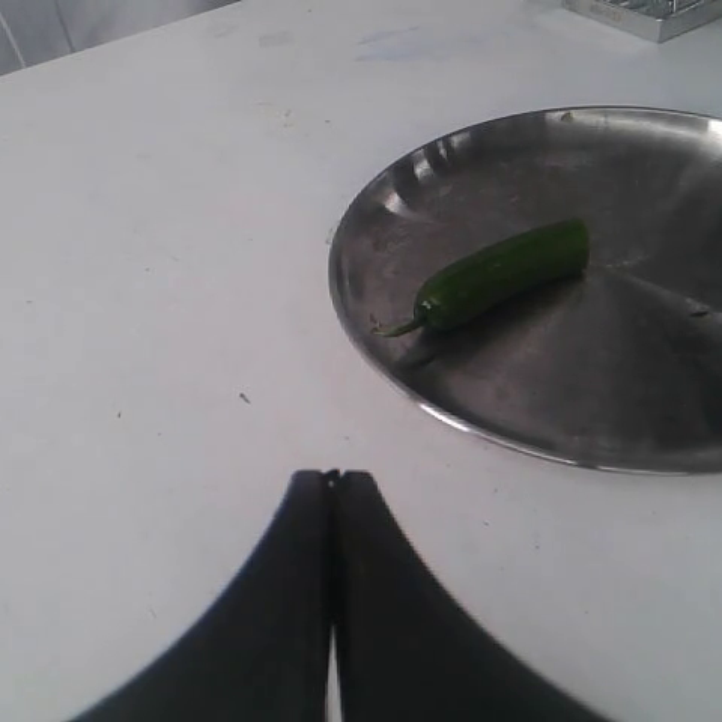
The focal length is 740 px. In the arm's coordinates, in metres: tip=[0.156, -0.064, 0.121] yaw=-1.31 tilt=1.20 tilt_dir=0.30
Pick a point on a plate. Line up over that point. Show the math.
Plate: at (474, 405)
Going straight down, the gripper lands: below the picture
Gap right in the picture ≈ 0.048 m
Gap up in the picture ≈ 0.137 m
Picture right, in the arm's axes = (cos(yaw), sin(yaw)) = (cos(-1.31), sin(-1.31)) = (0.258, -0.966)
Picture up, in the arm's axes = (-sin(yaw), cos(yaw)) = (0.966, 0.258)
Move = gap right × picture right + gap up × picture up = 0.048 × (0.258, -0.966) + 0.137 × (0.966, 0.258) = (0.145, -0.011) m
Goal = tip + move = (0.156, -0.064) + (0.145, -0.011) = (0.301, -0.075) m
Distance to move = √(0.145² + (-0.011)²) = 0.145 m
Already lined up (within 0.02 m)? 0.145 ≥ 0.02, so no
